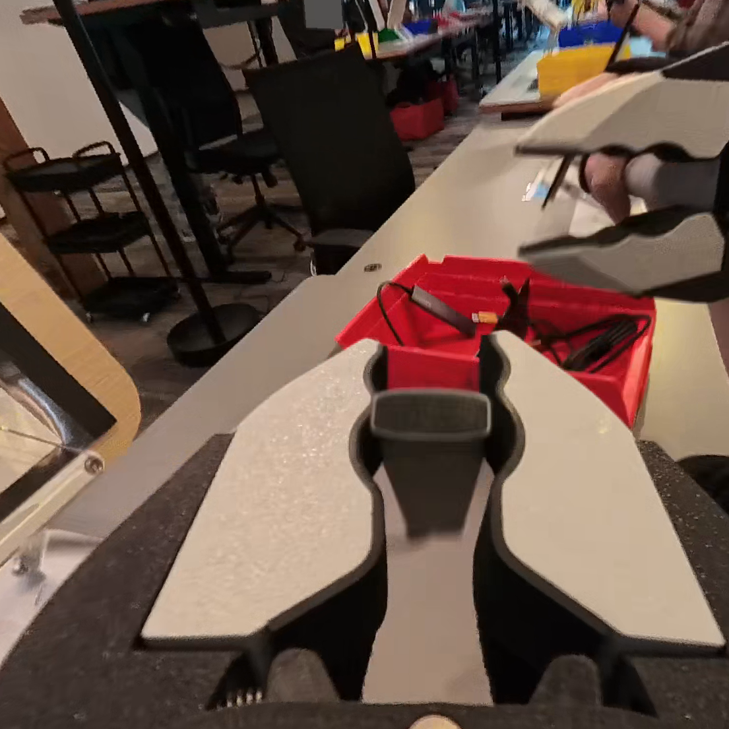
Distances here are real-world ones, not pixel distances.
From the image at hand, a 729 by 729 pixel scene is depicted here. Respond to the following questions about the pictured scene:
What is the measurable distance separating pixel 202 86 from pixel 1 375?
2.89m

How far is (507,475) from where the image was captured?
0.08 m

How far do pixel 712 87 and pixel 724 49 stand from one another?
13 mm

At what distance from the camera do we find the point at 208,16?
89.60 inches

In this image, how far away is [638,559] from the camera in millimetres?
66

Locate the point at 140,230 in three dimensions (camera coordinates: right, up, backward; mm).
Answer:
(-927, 568, -2495)

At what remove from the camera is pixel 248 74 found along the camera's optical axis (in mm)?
1375

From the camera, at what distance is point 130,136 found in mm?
1893

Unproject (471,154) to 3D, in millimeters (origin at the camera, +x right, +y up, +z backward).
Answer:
(330, 608, -1543)

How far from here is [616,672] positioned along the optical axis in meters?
0.06

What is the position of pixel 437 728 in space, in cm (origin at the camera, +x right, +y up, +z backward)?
(0.8, -3.5, -5.0)

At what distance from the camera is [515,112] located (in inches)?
71.14

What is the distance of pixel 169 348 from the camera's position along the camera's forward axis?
239.4cm

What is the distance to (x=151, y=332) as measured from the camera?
2.57m
